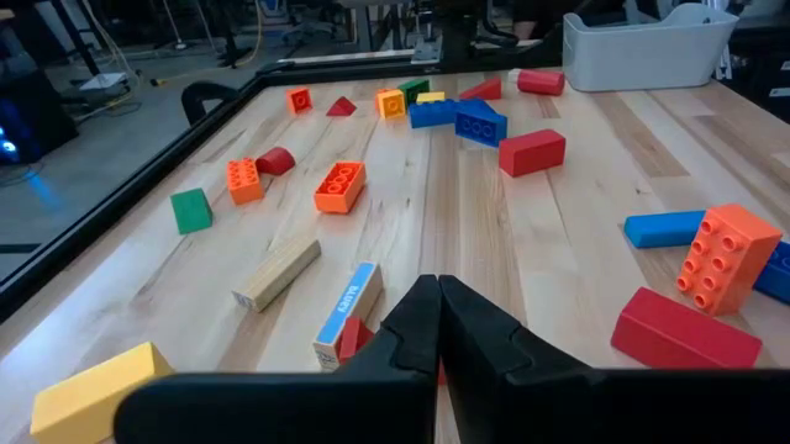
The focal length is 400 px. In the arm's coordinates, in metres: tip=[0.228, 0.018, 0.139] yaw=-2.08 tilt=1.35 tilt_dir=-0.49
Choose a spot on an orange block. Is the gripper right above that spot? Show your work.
Orange block: pixel (736, 239)
Spot straight below the gripper: below the image
Gap right in the image ≈ 0.172 m
Gap up in the image ≈ 0.100 m
Image right, in the arm's axes = (cos(yaw), sin(yaw)) = (cos(-2.08), sin(-2.08)) = (-0.487, -0.873)
Image up, in the arm's axes = (-sin(yaw), cos(yaw)) = (0.873, -0.487)
Move = gap right · image right + gap up · image up = 0.172 · (-0.487, -0.873) + 0.100 · (0.873, -0.487) = (0.004, -0.199) m
Target = tip + move = (0.228, 0.018) + (0.004, -0.199) = (0.232, -0.181) m
Distance to move = √(0.004² + (-0.199)²) = 0.199 m
Lined up (within 0.02 m)? 0.199 ≥ 0.02, so no
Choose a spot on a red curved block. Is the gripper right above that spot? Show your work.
Red curved block: pixel (275, 162)
Spot straight below the gripper: below the image
Gap right in the image ≈ -0.163 m
Gap up in the image ≈ 0.345 m
Image right, in the arm's axes = (cos(yaw), sin(yaw)) = (cos(-2.08), sin(-2.08)) = (-0.487, -0.873)
Image up, in the arm's axes = (-sin(yaw), cos(yaw)) = (0.873, -0.487)
Move = gap right · image right + gap up · image up = -0.163 · (-0.487, -0.873) + 0.345 · (0.873, -0.487) = (0.381, -0.026) m
Target = tip + move = (0.228, 0.018) + (0.381, -0.026) = (0.609, -0.008) m
Distance to move = √(0.381² + (-0.026)²) = 0.382 m
Lined up (within 0.02 m)? 0.382 ≥ 0.02, so no
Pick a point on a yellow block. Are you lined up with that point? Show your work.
Yellow block: pixel (75, 406)
Spot straight below the gripper: below the image
Gap right in the image ≈ -0.197 m
Gap up in the image ≈ 0.045 m
Image right, in the arm's axes = (cos(yaw), sin(yaw)) = (cos(-2.08), sin(-2.08)) = (-0.487, -0.873)
Image up, in the arm's axes = (-sin(yaw), cos(yaw)) = (0.873, -0.487)
Move = gap right · image right + gap up · image up = -0.197 · (-0.487, -0.873) + 0.045 · (0.873, -0.487) = (0.135, 0.150) m
Target = tip + move = (0.228, 0.018) + (0.135, 0.150) = (0.363, 0.168) m
Distance to move = √(0.135² + 0.150²) = 0.202 m
Lined up (within 0.02 m)? 0.202 ≥ 0.02, so no
